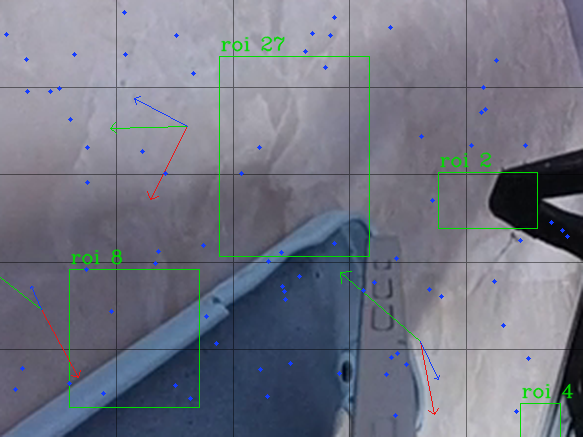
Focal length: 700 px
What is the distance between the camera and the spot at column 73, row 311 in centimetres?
The camera is 12.8 cm from the spot at column 73, row 311.
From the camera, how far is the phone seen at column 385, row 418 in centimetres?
It's roughly 8.0 cm from the lens.
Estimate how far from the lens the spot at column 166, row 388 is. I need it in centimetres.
Its depth is about 14.0 cm.
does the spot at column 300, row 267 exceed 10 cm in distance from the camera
Yes.
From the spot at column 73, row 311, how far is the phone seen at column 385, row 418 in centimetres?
The distance is about 7.2 cm.
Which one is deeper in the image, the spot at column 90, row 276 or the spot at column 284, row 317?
The spot at column 284, row 317.
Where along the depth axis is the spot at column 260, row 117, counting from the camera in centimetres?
It's 18.0 cm away.
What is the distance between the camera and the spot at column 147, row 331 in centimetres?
Roughly 14.2 cm.
